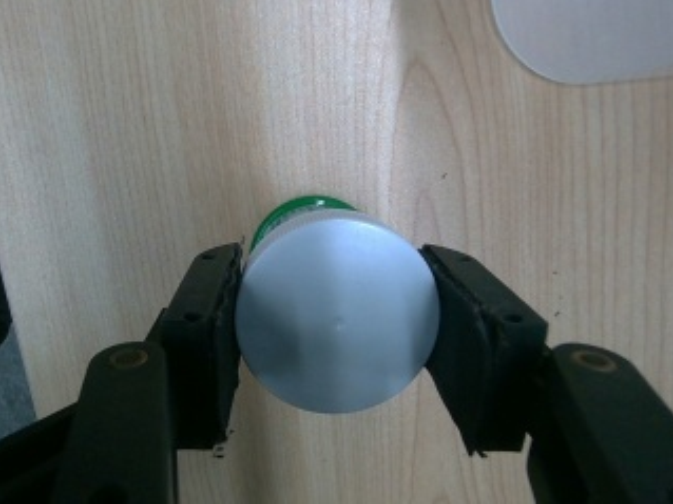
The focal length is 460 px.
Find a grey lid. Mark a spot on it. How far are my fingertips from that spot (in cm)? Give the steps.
Where the fingertips would meet: at (326, 277), depth ≈ 11.2 cm
Grey lid: at (338, 304), depth ≈ 7.7 cm
Forward = object depth - fingertip depth = 7.7 - 11.2 = -3.5 cm
Right of the fingertips ≈ -0.1 cm
Down from the fingertips ≈ 0.3 cm
Straight-line distance = sqrt(forward^2 + right^2 + down^2) = sqrt((-3.5)^2 + (-0.1)^2 + 0.3^2) = 3.5 cm
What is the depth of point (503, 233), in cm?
14.5
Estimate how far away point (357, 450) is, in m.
0.157
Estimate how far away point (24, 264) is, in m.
0.142
